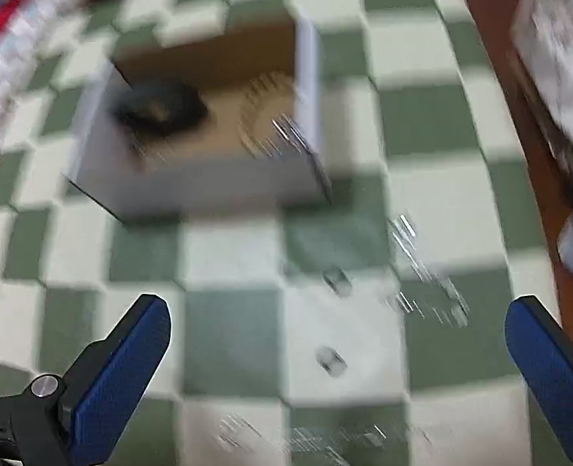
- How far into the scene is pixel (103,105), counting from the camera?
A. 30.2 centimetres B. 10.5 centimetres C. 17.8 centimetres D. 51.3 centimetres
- A. 30.2 centimetres
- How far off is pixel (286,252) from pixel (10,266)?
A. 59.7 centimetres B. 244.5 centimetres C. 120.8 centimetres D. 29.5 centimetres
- D. 29.5 centimetres
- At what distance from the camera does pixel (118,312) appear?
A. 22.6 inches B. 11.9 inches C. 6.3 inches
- B. 11.9 inches
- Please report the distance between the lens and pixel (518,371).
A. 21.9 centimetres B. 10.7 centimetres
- A. 21.9 centimetres
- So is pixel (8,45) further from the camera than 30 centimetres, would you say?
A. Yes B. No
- A. Yes
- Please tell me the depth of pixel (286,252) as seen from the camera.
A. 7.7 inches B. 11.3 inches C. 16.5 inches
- B. 11.3 inches
